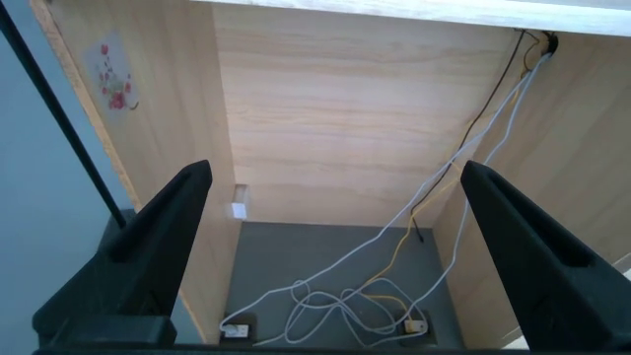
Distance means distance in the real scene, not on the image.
est. distance point (388, 323) to point (320, 162) - 53 centimetres.
distance camera to point (166, 32) - 46 centimetres.
point (320, 162) z distance from camera - 100 centimetres.
point (180, 72) camera distance - 53 centimetres.
point (388, 323) distance to camera - 104 centimetres.
d(point (592, 183), point (166, 32)) - 77 centimetres.
